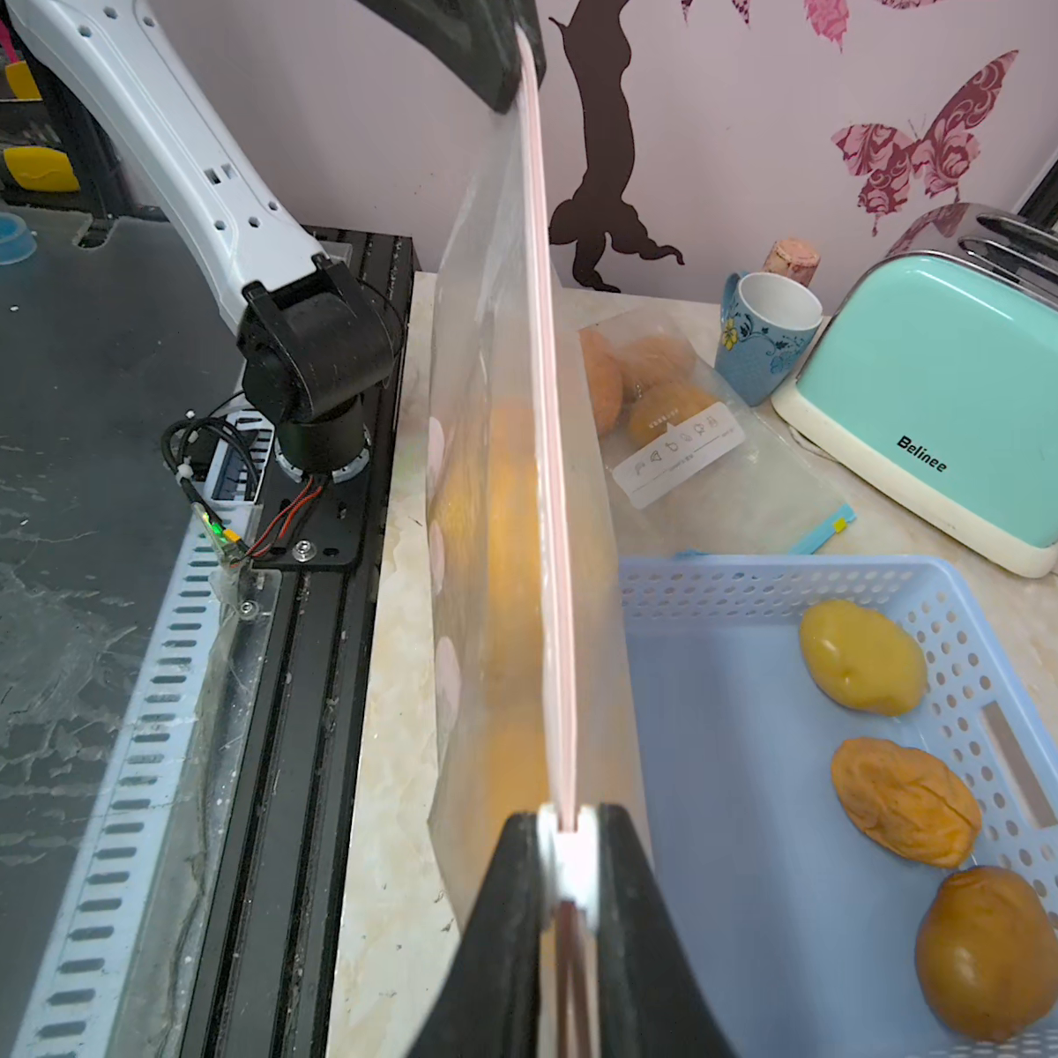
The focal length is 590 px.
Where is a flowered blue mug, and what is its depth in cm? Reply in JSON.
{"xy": [770, 310], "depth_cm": 56.8}
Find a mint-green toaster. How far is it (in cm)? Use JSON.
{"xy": [981, 383], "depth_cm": 46.2}
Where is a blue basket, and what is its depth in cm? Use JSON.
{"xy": [793, 905], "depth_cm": 35.0}
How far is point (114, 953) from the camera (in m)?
0.286
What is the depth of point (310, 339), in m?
0.355
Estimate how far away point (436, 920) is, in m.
0.319
